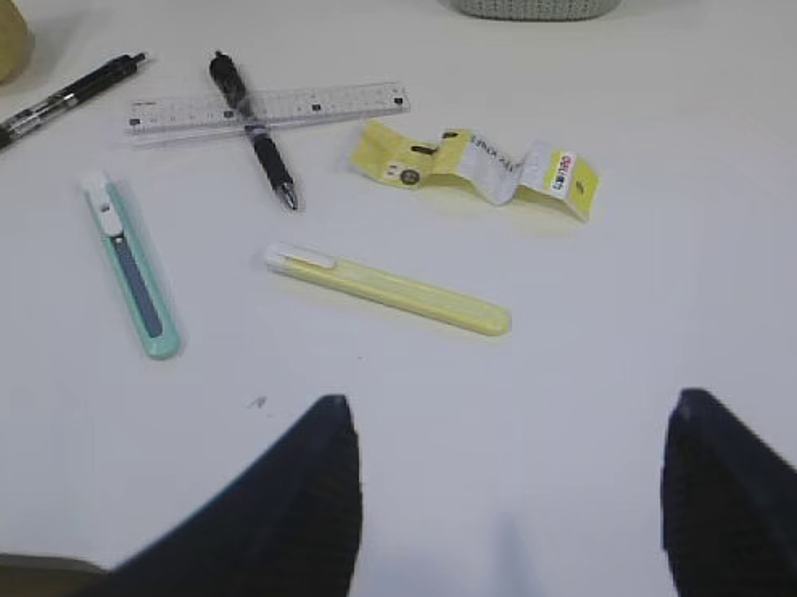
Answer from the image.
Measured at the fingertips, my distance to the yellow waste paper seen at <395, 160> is 352mm.
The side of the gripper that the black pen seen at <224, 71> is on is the left.
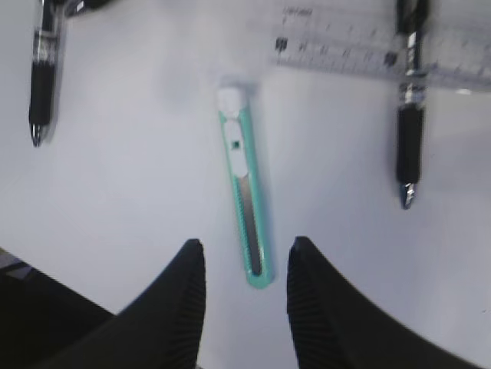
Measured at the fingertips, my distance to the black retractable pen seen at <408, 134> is 109mm.
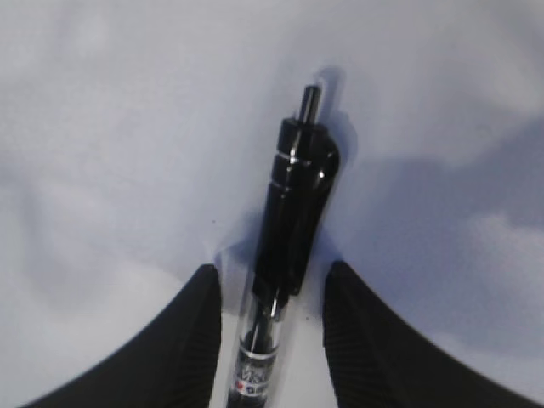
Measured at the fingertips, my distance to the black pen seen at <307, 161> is 39mm.
